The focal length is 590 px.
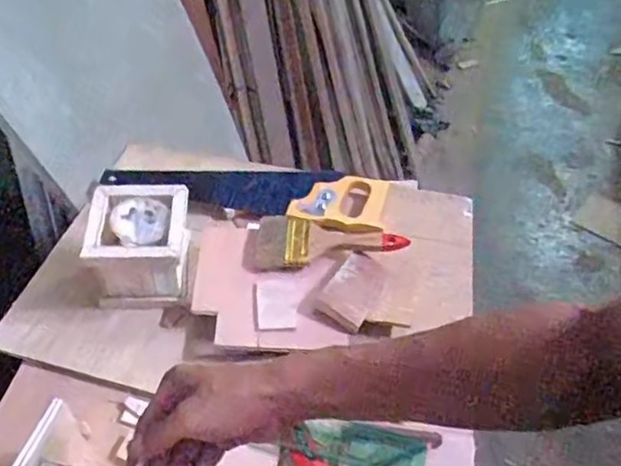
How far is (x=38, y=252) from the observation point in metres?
0.95

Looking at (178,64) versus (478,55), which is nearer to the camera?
(178,64)

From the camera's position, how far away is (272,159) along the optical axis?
1.68 metres

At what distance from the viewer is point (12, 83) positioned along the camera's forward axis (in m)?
0.75

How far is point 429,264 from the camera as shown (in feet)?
2.71

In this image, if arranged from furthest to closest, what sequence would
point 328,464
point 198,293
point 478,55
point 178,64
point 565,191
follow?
point 478,55 → point 565,191 → point 178,64 → point 198,293 → point 328,464

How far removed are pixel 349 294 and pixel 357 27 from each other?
1166 millimetres

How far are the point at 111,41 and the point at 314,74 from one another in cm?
59.1

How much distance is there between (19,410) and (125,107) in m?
0.76

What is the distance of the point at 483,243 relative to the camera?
1.96 meters

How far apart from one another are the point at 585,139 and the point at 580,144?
0.06m

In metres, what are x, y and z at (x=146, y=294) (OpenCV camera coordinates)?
(-0.206, 0.077, 0.744)

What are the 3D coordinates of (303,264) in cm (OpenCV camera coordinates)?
(-0.9, 3.9, 75.2)

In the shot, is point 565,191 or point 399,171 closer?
point 399,171

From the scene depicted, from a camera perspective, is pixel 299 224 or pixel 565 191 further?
pixel 565 191

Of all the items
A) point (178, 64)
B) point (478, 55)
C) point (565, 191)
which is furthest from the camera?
point (478, 55)

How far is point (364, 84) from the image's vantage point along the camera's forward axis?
1705 millimetres

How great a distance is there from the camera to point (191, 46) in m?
1.21

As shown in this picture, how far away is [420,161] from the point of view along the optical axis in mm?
2073

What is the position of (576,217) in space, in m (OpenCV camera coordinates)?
(0.913, -0.054, 2.035)

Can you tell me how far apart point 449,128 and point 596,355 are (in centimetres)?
211.3

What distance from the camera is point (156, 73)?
1.23 m

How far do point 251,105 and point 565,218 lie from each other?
1.21m
